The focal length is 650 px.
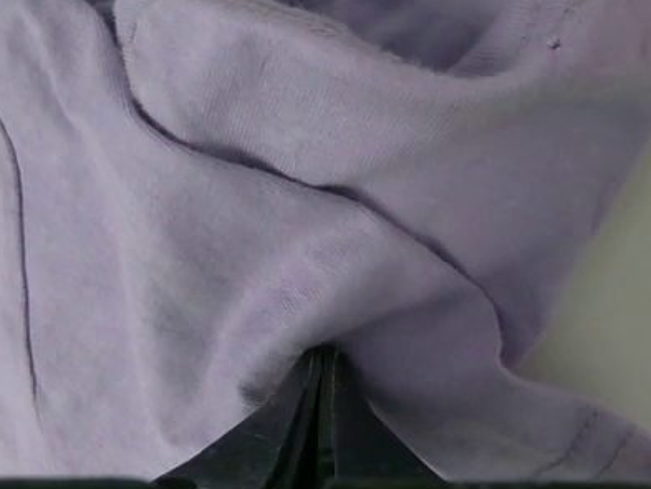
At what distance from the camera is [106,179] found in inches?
6.48

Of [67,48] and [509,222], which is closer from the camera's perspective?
[509,222]

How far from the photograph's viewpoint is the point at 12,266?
0.20m

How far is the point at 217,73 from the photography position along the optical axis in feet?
0.43

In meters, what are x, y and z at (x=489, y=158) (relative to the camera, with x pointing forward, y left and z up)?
(0.127, -0.032, 0.017)

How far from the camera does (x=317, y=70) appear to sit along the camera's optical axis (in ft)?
0.41

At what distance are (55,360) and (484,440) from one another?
5.12 inches

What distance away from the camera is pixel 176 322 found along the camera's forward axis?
16.2 centimetres

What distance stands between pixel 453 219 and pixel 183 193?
0.200 ft

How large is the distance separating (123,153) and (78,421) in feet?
0.31

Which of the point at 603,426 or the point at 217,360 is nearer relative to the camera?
the point at 603,426

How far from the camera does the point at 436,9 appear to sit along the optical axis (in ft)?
0.47

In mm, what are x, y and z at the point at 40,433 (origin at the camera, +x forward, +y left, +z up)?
(208, 92, -61)

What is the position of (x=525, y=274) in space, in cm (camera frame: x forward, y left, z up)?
(13.7, -4.3, -0.6)

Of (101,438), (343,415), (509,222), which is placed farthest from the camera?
(101,438)

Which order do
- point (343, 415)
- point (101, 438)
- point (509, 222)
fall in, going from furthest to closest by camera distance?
point (101, 438) → point (509, 222) → point (343, 415)

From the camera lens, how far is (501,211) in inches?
5.17

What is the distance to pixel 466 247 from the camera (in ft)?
0.44

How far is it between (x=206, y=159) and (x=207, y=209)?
0.01 metres

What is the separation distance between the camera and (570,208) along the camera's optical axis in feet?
0.43

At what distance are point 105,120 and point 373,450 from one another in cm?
10.7

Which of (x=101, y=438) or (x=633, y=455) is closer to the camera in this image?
(x=633, y=455)

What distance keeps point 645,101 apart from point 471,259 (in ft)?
0.15
